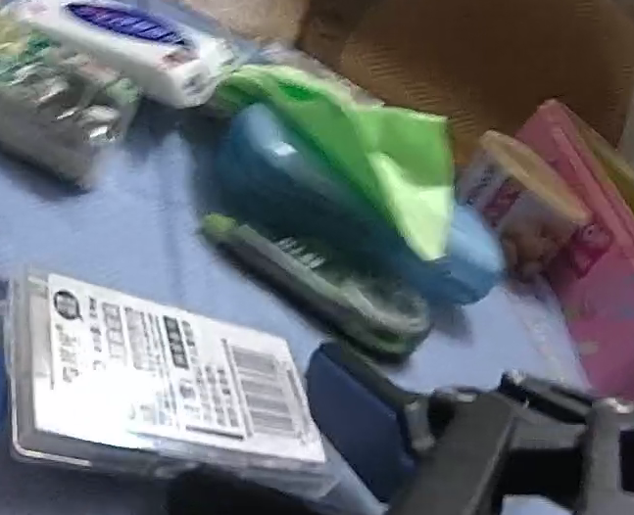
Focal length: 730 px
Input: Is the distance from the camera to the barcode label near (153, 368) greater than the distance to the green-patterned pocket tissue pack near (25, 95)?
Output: Nope.
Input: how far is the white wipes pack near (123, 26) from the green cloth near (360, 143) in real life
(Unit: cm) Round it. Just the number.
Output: 12
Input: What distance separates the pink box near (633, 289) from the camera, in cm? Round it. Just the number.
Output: 38
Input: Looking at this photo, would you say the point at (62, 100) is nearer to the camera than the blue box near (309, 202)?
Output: Yep.
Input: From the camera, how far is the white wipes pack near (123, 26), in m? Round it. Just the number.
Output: 0.30
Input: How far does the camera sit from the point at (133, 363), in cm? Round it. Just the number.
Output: 15
